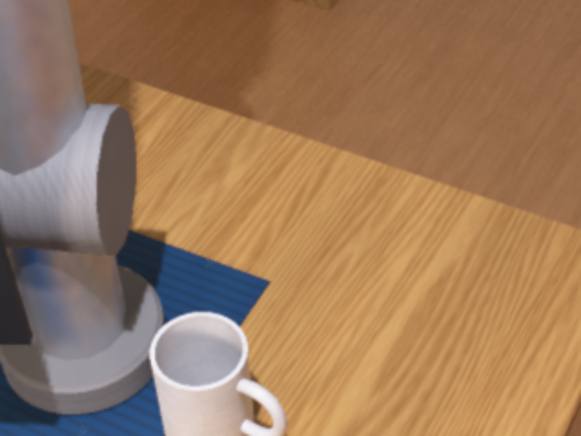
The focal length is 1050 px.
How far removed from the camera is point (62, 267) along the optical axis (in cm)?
73.6

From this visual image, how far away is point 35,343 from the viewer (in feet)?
2.684

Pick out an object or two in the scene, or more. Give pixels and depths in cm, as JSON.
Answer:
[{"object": "mug", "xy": [217, 407], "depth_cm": 74.0}]

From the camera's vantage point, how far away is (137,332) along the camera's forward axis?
2.713ft

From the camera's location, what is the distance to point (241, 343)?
0.759m

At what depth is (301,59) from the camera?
2.223m

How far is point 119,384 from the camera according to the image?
803mm

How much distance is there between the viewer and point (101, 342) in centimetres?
80.7

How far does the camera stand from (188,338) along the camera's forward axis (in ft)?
2.571
